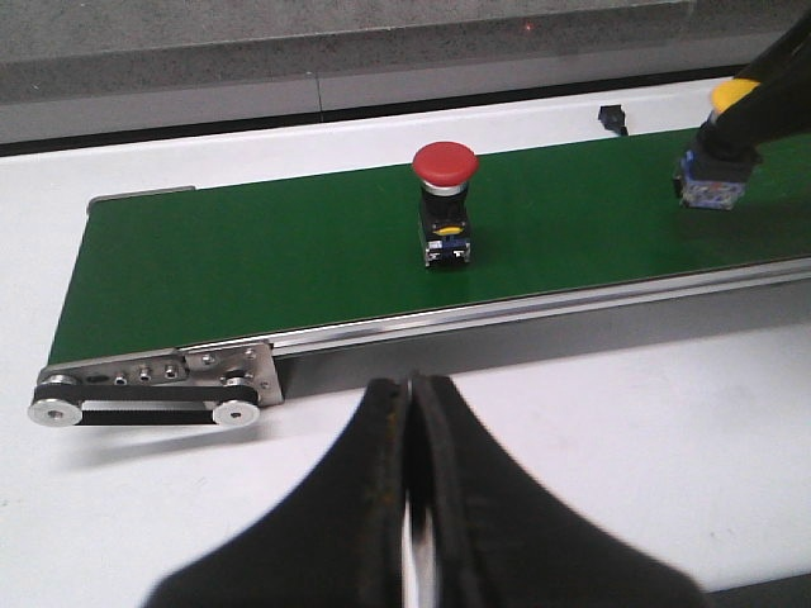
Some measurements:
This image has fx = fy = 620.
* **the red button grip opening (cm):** 3.7
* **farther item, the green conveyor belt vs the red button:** green conveyor belt
